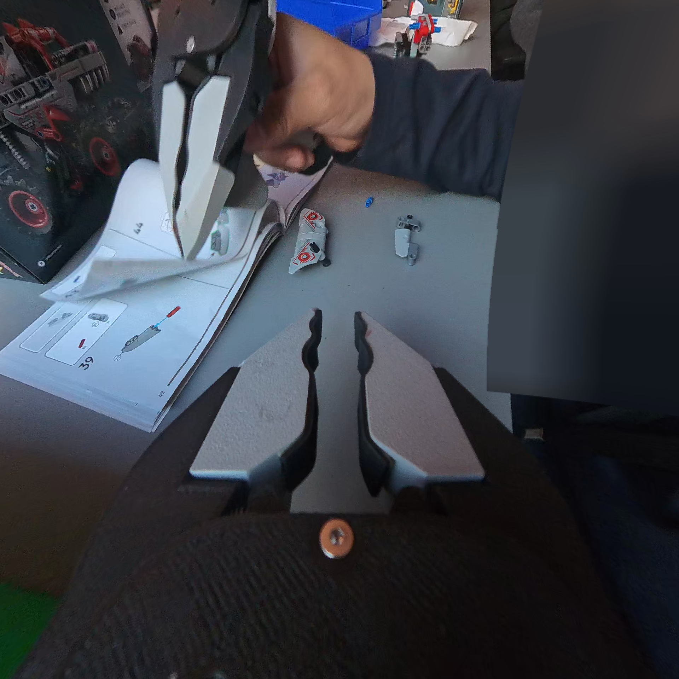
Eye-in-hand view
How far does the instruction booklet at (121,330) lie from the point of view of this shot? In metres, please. It's 0.200 meters away.
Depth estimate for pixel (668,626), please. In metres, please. Close to 0.143 meters.
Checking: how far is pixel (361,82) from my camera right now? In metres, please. It's roughly 0.198 meters from the lens.
